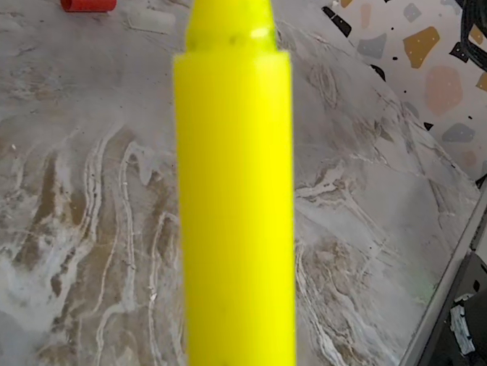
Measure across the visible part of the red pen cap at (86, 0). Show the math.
Actual size ≈ 3.9 cm
Edge pixels: (60, 0), (116, 0)
Size in the image = 116 - 60 = 56 px
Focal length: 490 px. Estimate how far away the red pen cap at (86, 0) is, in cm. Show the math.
Depth = focal length × actual size / size in the image = 490 × 3.9 / 56 = 34.1 cm
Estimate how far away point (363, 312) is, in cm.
34.2
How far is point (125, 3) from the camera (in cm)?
39.5
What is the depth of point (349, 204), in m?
0.413
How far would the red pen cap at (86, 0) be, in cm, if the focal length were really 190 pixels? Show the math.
Depth = focal length × actual size / size in the image = 190 × 3.9 / 56 = 13.2 cm
